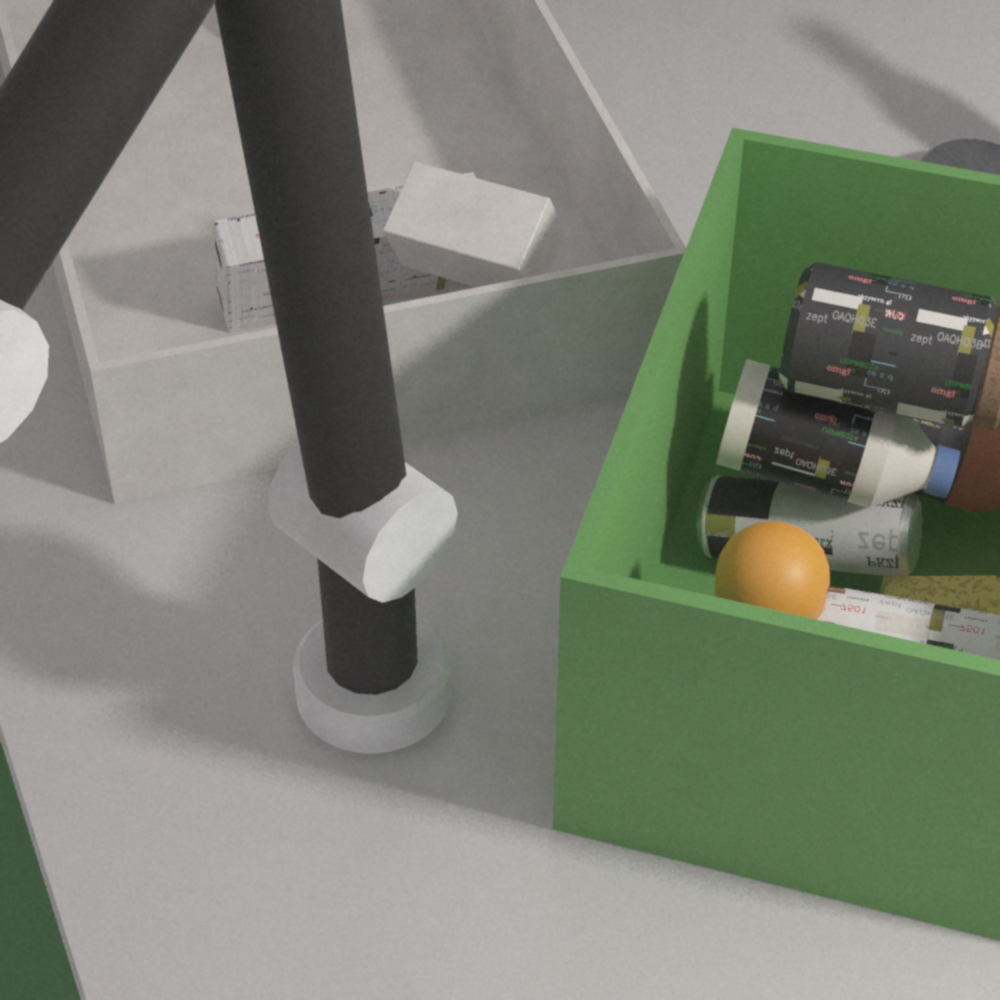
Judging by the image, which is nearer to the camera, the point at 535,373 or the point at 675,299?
the point at 675,299

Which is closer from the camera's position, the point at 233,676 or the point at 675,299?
the point at 675,299

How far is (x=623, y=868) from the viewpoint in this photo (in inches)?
49.51

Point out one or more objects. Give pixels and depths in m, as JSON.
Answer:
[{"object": "can", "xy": [825, 517], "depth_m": 1.350}, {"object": "bottle", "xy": [829, 444], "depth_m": 1.300}]

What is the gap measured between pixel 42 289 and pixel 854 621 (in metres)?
0.686

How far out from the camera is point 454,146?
5.667 ft

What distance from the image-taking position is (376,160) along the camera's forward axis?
1.715 meters

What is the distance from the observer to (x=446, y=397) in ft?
4.860

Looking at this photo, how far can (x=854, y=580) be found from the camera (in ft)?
4.618

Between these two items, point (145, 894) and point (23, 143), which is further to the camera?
point (145, 894)

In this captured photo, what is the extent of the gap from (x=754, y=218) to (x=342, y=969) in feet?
1.802

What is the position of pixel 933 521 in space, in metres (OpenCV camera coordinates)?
(0.286, 0.014, 1.444)

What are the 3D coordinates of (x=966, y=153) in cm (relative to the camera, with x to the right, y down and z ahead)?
(35.6, -26.5, 166.9)

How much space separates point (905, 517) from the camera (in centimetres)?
133.5

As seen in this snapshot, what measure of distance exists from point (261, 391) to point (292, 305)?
0.360 metres

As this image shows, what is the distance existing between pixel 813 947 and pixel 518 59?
0.814 m

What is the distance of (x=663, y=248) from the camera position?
1.483 meters

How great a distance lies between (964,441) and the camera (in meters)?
1.371
